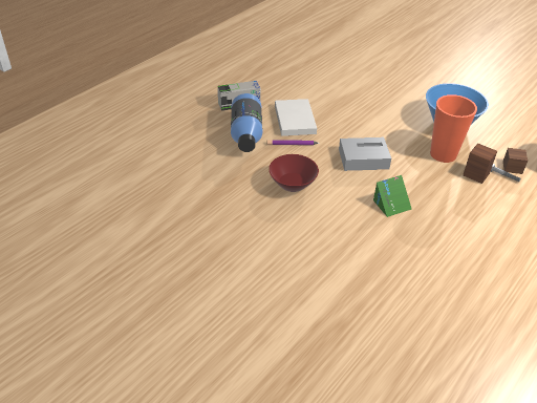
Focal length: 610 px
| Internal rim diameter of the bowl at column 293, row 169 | 7.8cm |
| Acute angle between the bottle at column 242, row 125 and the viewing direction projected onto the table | 3 deg |
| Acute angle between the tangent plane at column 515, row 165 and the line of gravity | 1 deg |
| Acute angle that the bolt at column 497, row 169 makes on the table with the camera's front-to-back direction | 52 deg |
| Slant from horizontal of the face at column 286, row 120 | 0 deg |
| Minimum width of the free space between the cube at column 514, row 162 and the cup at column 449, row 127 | 7.7cm |
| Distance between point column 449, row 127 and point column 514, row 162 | 13.3cm |
